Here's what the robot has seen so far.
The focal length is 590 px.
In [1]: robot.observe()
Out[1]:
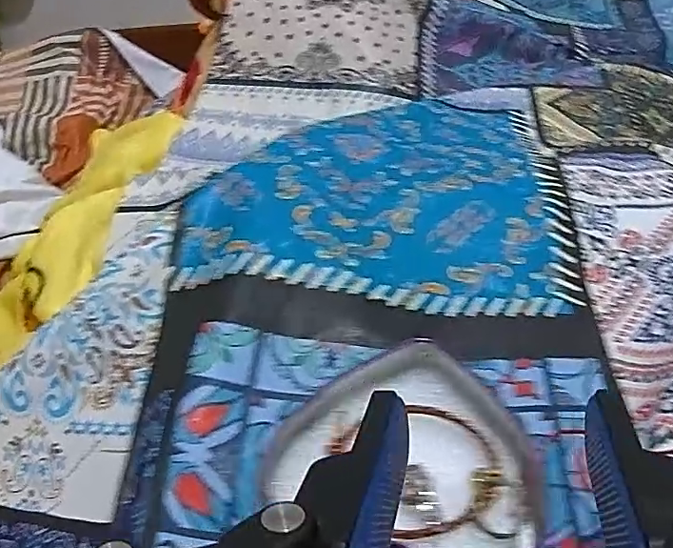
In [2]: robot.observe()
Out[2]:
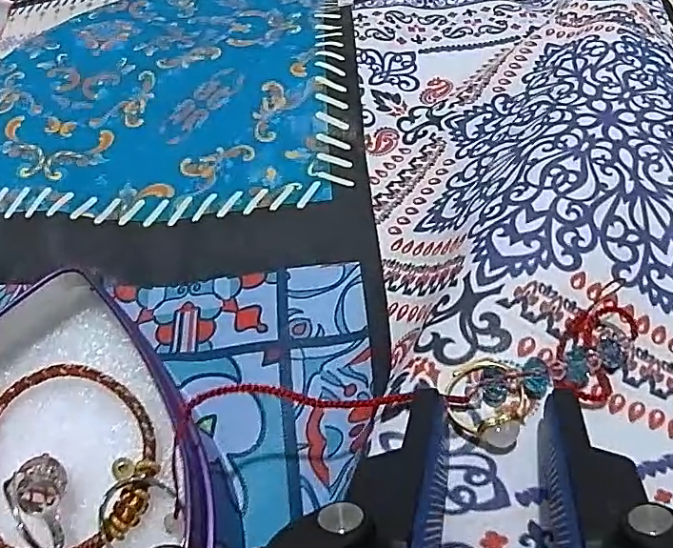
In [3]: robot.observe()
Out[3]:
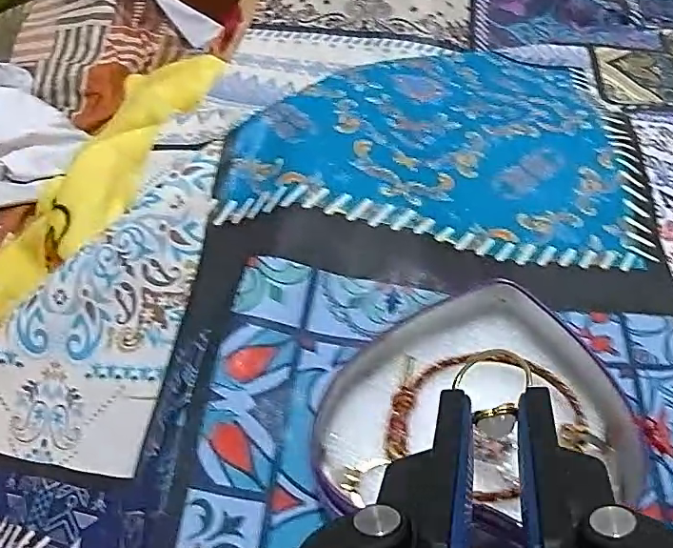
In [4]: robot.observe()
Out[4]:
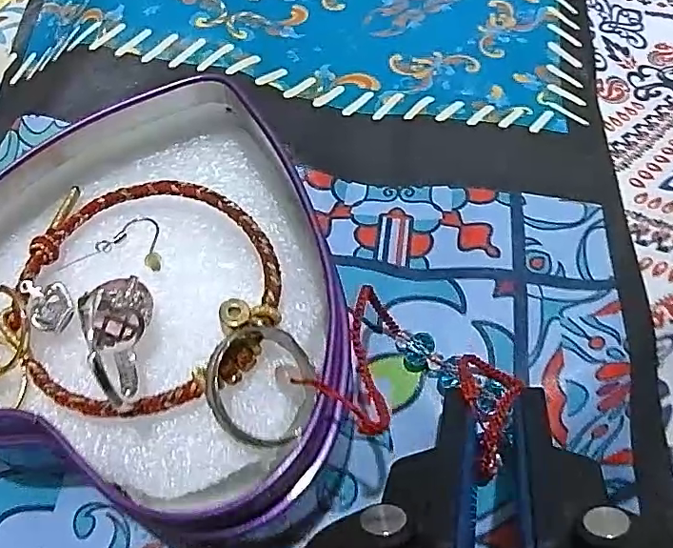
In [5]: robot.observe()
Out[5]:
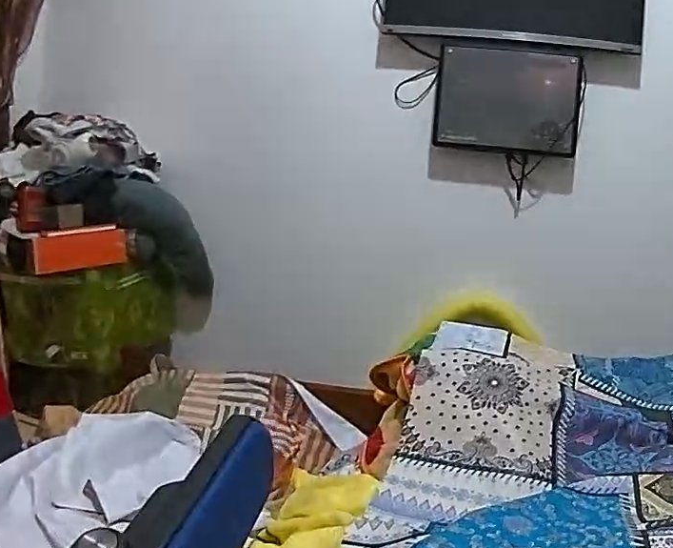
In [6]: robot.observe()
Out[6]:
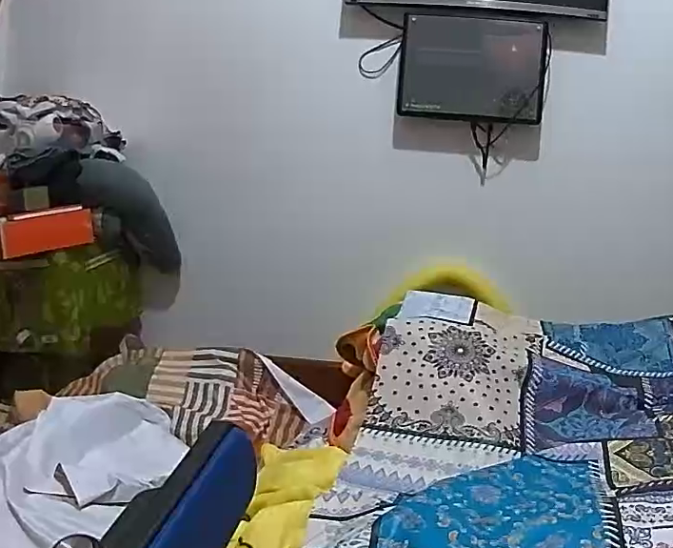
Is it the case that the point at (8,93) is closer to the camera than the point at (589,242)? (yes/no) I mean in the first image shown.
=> no
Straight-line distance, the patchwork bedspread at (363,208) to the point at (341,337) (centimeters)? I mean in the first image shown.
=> 9.4 cm
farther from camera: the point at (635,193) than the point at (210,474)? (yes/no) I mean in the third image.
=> yes
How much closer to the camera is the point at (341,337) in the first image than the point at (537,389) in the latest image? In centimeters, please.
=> 55.6 cm
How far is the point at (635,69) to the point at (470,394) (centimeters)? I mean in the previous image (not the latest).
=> 116.5 cm
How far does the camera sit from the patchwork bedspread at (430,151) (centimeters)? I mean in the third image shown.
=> 30.7 cm
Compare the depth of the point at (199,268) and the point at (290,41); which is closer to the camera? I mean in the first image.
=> the point at (199,268)
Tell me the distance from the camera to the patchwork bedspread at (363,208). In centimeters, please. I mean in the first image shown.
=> 33.7 cm
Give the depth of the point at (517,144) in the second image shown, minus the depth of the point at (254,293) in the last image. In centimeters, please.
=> -168.5 cm
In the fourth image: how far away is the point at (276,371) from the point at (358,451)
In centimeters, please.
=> 2.9 cm
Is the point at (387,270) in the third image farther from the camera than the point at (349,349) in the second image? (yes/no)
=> yes
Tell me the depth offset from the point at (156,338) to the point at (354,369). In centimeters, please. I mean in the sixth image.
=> -89.0 cm
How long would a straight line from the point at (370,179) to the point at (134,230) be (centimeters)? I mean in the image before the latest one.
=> 71.9 cm
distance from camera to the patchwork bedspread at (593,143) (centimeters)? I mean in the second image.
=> 16.4 cm
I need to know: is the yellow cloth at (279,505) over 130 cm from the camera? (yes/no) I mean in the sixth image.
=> no
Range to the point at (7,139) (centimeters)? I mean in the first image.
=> 80.3 cm
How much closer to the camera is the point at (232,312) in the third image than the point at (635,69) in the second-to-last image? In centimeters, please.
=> 120.2 cm
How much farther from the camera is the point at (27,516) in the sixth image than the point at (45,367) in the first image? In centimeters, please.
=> 38.6 cm
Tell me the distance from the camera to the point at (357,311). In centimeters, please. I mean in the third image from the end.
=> 14.0 cm
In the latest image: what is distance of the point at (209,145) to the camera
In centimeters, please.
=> 178.5 cm
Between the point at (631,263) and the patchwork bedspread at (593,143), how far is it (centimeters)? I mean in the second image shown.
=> 4.4 cm
